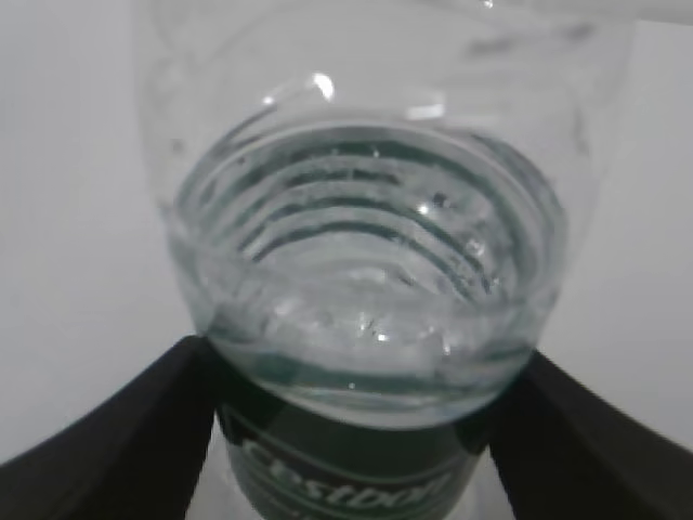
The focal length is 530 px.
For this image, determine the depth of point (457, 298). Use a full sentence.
The camera is separated from point (457, 298) by 18.4 centimetres.
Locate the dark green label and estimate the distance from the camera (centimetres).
(347, 477), 7.9 centimetres
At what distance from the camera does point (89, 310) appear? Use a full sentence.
The distance between the lens and point (89, 310) is 17.8 centimetres.
